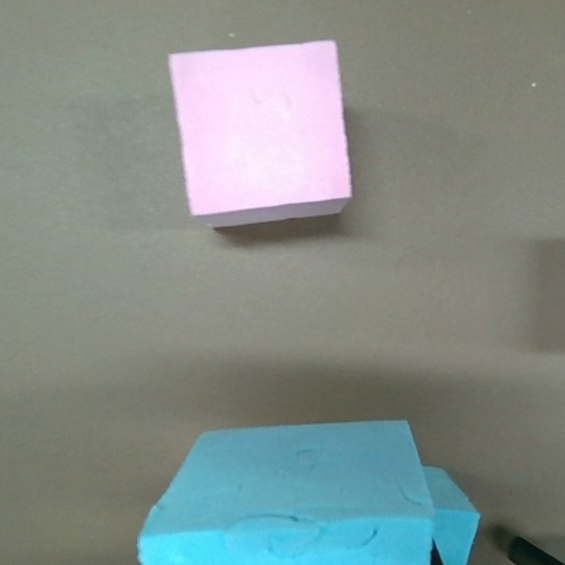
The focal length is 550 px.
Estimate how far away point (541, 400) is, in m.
0.298
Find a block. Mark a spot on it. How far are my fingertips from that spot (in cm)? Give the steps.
Where the fingertips would meet: pixel (307, 553), depth ≈ 16.4 cm
Block: pixel (259, 109), depth ≈ 20.8 cm
Forward = object depth − fingertip depth = 20.8 − 16.4 = 4.4 cm
Right of the fingertips ≈ -2.1 cm
Down from the fingertips ≈ -15.2 cm
Total distance = √(forward² + right² + down²) = √(4.4² + (-2.1)² + (-15.2)²) = 16.0 cm
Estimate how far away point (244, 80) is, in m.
0.206
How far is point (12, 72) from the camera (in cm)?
24.8
